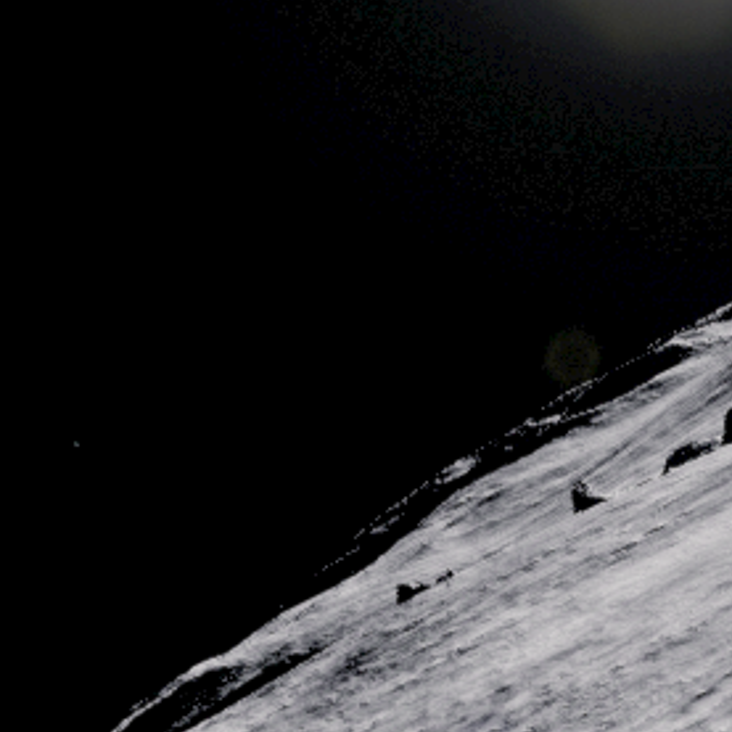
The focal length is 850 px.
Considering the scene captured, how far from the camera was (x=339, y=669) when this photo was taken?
1694 inches

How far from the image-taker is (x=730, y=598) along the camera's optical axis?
395 inches

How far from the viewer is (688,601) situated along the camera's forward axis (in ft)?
37.9

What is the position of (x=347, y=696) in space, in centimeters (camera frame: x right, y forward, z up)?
(-75, 3124, -1269)

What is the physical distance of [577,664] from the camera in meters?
12.5

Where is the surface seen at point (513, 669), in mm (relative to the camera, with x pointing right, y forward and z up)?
(2846, 15606, -5990)

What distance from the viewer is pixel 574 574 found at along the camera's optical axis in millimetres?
23273

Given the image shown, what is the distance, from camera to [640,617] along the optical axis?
41.6ft

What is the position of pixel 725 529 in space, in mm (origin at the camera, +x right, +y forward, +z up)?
(7060, 15452, -3222)

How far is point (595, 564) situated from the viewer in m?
22.6

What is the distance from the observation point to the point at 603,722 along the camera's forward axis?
864 centimetres

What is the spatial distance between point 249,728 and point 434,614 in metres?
13.3

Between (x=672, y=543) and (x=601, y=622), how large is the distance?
463 centimetres

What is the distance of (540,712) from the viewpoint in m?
11.1
